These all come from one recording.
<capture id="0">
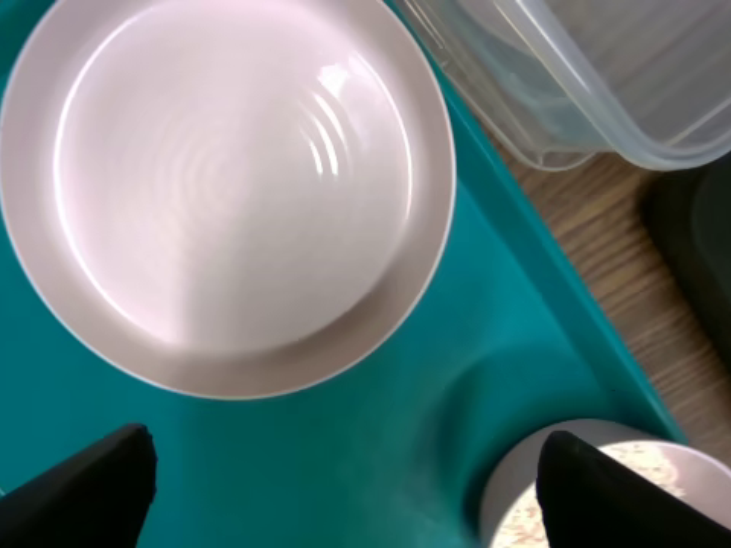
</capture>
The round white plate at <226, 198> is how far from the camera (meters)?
Approx. 0.210 m
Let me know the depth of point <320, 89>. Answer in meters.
Approx. 0.203 m
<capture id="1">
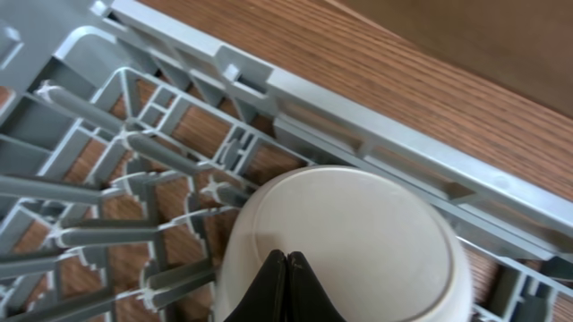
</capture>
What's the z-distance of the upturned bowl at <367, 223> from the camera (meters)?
Approx. 0.118 m
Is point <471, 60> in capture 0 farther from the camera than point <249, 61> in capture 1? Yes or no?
Yes
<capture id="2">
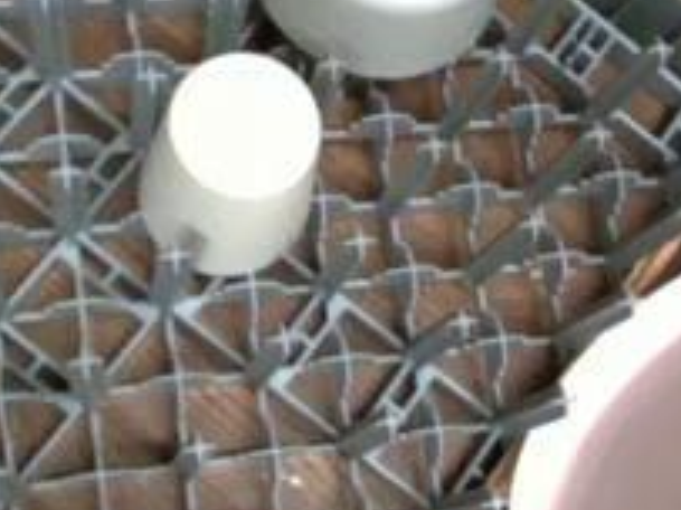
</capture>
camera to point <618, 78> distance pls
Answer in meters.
Approx. 0.526 m
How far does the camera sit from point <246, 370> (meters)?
Approx. 0.501 m
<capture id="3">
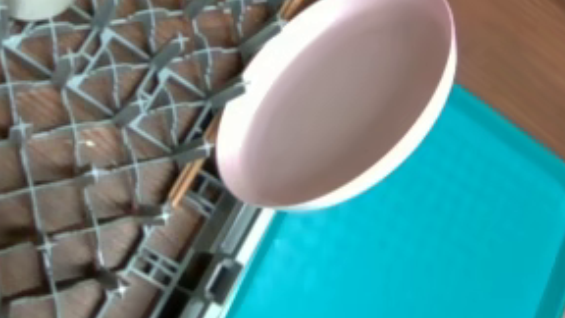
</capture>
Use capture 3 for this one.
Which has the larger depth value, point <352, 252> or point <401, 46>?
Point <352, 252>
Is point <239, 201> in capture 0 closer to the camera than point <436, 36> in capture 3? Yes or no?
Yes
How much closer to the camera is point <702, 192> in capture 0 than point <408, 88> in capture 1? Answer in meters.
0.037 m
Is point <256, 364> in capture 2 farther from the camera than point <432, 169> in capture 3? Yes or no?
No
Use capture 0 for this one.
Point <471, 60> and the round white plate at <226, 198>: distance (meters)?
Approx. 0.122 m
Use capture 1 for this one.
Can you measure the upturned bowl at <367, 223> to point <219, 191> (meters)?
Approx. 0.112 m
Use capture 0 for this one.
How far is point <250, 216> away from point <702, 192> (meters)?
Approx. 0.181 m
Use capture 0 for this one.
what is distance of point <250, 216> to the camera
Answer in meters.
Approx. 0.212 m
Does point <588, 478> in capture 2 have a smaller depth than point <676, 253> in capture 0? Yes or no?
No
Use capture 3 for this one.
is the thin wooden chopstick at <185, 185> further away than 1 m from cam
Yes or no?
No
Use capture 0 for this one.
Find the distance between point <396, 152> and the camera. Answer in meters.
Approx. 0.211 m
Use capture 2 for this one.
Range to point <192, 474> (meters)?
Approx. 0.482 m
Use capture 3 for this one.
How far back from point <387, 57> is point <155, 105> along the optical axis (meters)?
Approx. 0.081 m
